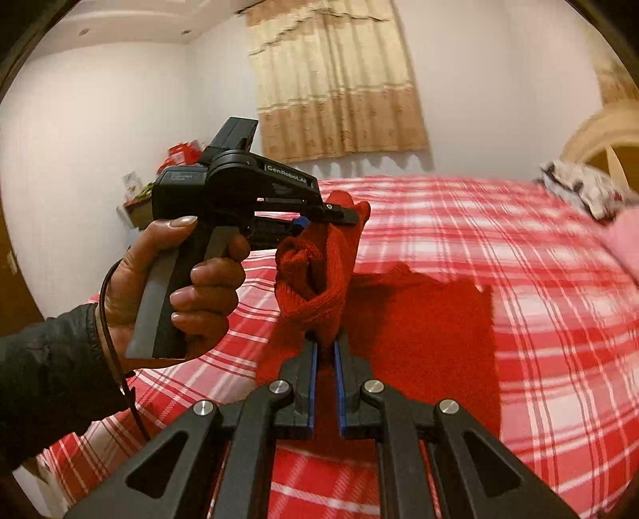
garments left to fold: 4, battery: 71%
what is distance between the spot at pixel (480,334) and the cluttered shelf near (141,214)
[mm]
2209
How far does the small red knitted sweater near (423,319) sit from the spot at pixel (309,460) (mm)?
195
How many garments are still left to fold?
There are 4 garments left to fold.
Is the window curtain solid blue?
No, it's cream and tan.
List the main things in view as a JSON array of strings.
["red knitted garment", "bed with plaid bedsheet", "handheld black gripper", "hand with dark sleeve", "gripper jaws at bottom", "curtain", "wall shelf with items", "headboard", "pink cloth"]
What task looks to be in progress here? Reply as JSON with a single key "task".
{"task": "handling a red knitted garment on a bed with grippers"}
